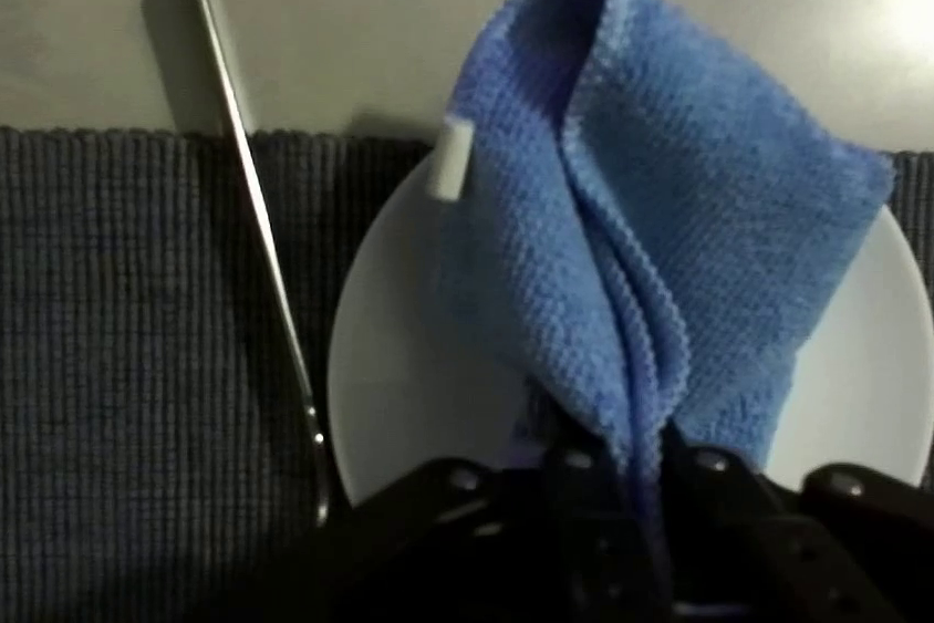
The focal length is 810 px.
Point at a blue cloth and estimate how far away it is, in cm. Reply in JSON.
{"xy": [657, 224], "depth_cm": 14.4}
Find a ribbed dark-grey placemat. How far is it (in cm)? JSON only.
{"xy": [28, 453], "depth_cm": 18.6}
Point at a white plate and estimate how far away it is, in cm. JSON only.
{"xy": [426, 397], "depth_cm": 18.4}
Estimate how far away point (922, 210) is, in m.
0.199
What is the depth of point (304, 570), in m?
0.098
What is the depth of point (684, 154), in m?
0.139
